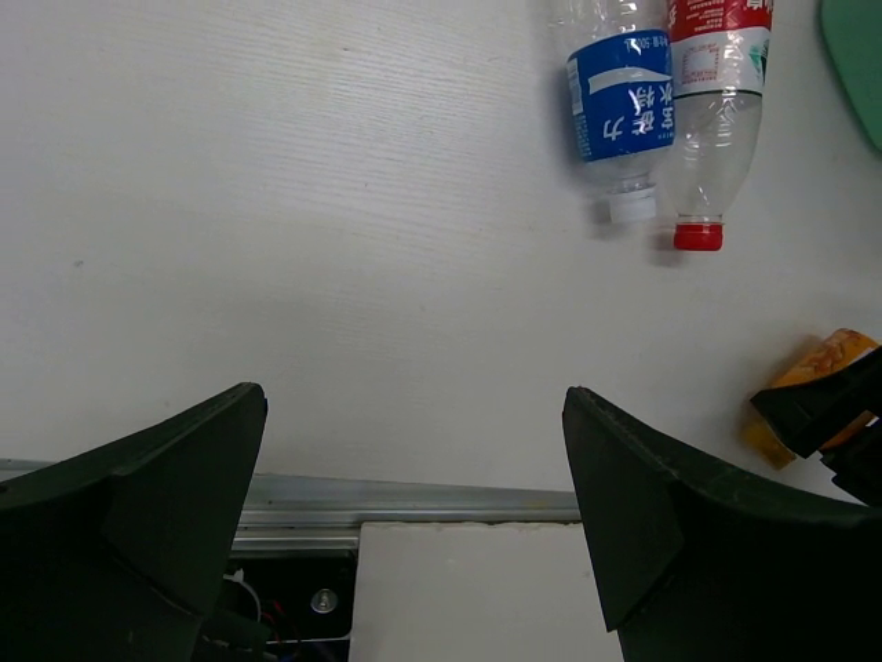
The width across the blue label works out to 5.9 cm.
